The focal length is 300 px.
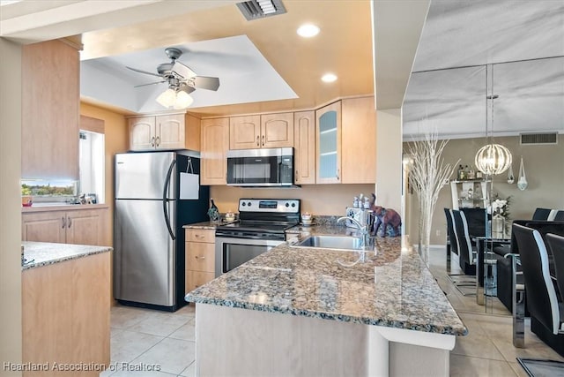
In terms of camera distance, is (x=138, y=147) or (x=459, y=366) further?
(x=138, y=147)

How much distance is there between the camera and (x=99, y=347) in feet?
6.54

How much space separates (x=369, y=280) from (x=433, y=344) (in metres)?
0.39

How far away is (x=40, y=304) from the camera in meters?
1.60

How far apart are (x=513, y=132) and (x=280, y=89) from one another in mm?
2608

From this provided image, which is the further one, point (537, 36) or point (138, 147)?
point (138, 147)

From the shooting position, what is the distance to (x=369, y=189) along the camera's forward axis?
133 inches

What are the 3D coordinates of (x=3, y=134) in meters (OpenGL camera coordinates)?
(-1.22, 0.24, -1.33)

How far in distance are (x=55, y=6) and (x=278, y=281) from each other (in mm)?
1442

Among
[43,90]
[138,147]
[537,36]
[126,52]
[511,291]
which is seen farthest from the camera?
[138,147]

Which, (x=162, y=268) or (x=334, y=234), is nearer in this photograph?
(x=334, y=234)

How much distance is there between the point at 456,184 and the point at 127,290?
400cm

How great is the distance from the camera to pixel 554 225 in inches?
96.5

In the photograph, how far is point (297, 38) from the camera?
175 centimetres

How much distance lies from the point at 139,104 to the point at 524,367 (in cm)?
422

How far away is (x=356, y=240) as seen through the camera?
2436 mm

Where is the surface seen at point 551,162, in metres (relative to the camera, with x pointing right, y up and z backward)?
(2.93, 0.29, -3.30)

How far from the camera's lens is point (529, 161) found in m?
3.35

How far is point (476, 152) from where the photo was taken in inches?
134

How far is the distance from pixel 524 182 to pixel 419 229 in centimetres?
123

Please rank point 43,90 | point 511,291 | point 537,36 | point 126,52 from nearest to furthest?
point 43,90
point 126,52
point 537,36
point 511,291

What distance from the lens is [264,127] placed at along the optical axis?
3479mm

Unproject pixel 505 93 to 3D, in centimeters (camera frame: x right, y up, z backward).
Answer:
(250, 106, -338)
